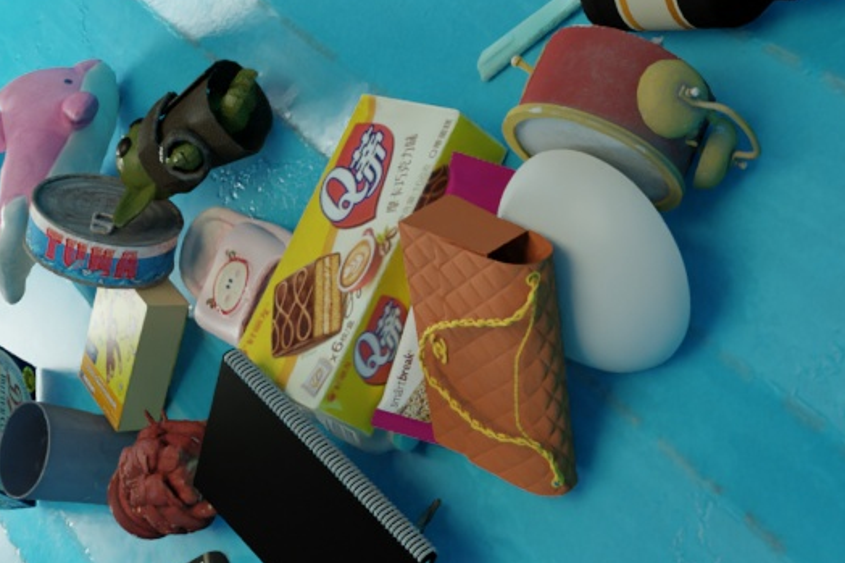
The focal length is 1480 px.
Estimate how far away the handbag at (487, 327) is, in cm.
92.3
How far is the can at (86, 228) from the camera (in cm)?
126.2
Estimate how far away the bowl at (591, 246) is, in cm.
90.5
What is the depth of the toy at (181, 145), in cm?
125.3
